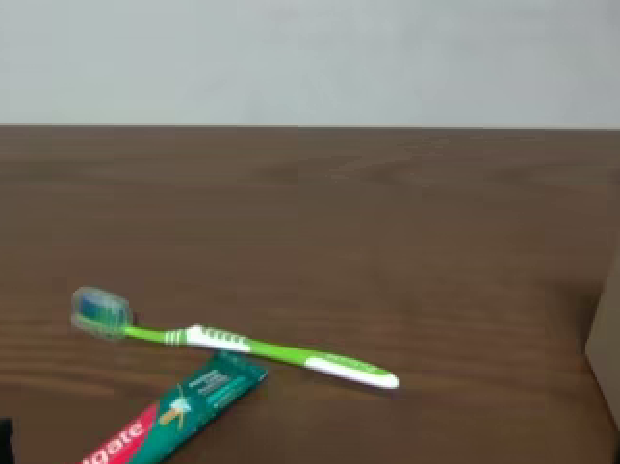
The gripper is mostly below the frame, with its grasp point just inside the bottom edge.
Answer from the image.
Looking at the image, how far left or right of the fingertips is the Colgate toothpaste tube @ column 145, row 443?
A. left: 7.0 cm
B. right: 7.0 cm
A. left: 7.0 cm
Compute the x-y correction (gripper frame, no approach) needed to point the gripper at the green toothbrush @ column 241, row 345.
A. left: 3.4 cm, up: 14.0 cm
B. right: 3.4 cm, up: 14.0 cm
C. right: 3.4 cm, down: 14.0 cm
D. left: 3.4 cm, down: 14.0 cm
D. left: 3.4 cm, down: 14.0 cm
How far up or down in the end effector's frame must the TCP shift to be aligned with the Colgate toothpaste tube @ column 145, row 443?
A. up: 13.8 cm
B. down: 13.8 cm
B. down: 13.8 cm
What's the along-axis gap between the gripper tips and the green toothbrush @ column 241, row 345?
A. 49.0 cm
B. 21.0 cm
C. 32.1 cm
B. 21.0 cm
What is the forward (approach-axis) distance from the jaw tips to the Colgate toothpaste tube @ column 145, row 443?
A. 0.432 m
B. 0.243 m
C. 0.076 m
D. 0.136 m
D. 0.136 m
